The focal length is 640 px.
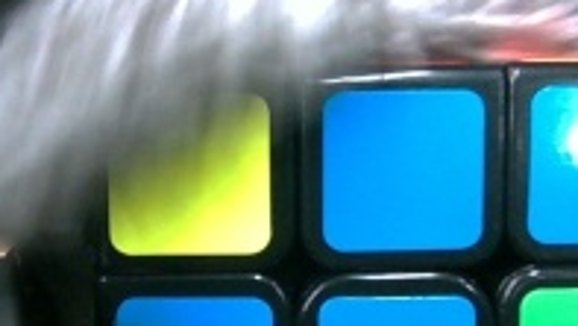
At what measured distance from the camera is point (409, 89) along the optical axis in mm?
68

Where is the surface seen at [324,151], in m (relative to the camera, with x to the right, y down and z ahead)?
(0.004, -0.001, 0.067)

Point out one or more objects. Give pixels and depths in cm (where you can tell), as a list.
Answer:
- cloth [60,39]
- puzzle cube [400,303]: 6.9 cm

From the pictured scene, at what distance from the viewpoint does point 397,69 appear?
71 mm

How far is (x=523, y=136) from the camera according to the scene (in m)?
0.07

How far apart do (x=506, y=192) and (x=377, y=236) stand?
1.5cm

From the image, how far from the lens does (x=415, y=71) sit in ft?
0.23

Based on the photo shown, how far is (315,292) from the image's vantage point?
0.07 m

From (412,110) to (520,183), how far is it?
0.01 meters

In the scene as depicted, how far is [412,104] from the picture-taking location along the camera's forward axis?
0.07 metres

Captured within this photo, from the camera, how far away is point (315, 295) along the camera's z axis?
6.9 cm

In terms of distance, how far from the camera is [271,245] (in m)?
0.07

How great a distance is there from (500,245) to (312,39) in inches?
1.20

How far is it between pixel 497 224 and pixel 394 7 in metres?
0.03

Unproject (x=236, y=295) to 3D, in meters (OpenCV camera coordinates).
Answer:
(-0.006, 0.014, 0.069)
